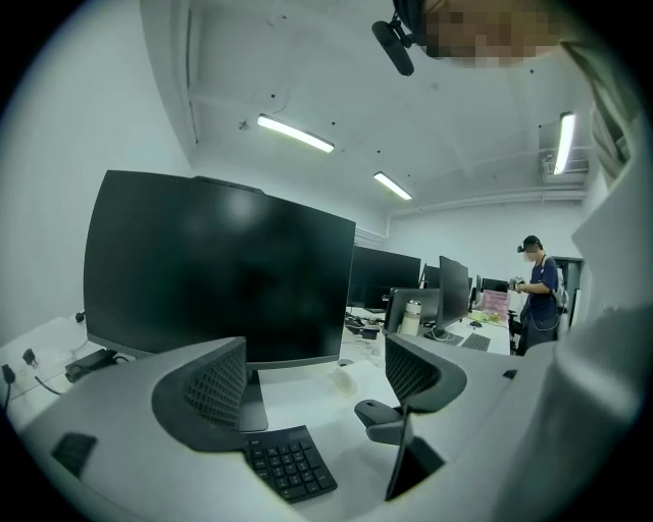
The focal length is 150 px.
viewer distance to the surface at (207, 149) (metres) = 2.25
the surface at (412, 283) depth value (metres) = 0.99
closer: the surface at (220, 264) or the surface at (419, 199) = surface at (220, 264)
viewer distance to the surface at (257, 149) (metres) = 2.73
the surface at (220, 173) distance to camera (metres) = 2.45
